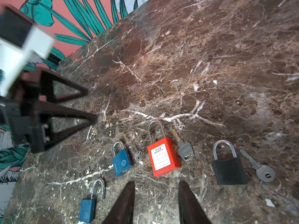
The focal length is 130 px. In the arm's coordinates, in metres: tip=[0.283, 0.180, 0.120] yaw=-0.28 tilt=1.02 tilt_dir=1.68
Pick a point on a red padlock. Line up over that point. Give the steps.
Red padlock: at (163, 157)
Where the gripper would land: (194, 183)
Offset right in the picture ≈ -0.038 m
Offset up in the picture ≈ 0.033 m
Picture right, in the arm's axes = (cos(yaw), sin(yaw)) = (cos(-0.28), sin(-0.28)) = (0.961, -0.276)
Picture up, in the arm's axes = (-sin(yaw), cos(yaw)) = (0.276, 0.961)
Move = offset right × picture right + offset up × picture up = -0.038 × (0.961, -0.276) + 0.033 × (0.276, 0.961) = (-0.027, 0.042) m
New position = tip + move = (0.283, 0.180) + (-0.027, 0.042) = (0.256, 0.222) m
Distance to move = √((-0.027)² + 0.042²) = 0.050 m
Already lined up (within 0.02 m)? 0.050 ≥ 0.02, so no
